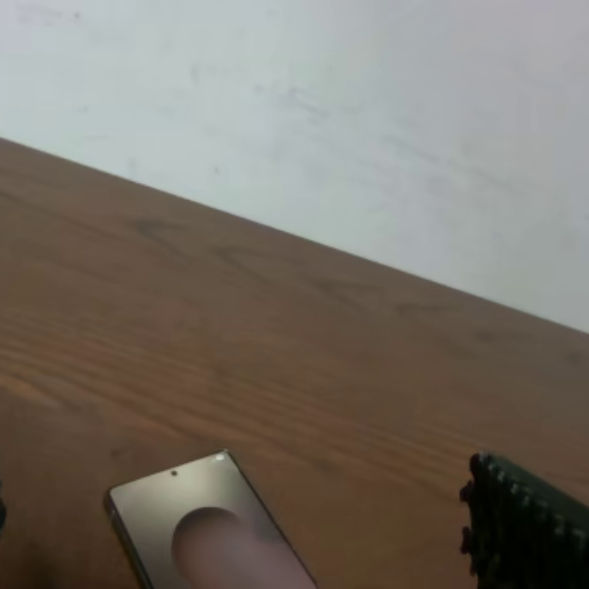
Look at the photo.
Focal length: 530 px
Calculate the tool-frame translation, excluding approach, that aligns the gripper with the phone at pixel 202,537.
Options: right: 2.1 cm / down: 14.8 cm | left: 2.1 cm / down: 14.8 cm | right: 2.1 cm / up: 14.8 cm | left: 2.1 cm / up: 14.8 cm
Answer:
left: 2.1 cm / down: 14.8 cm
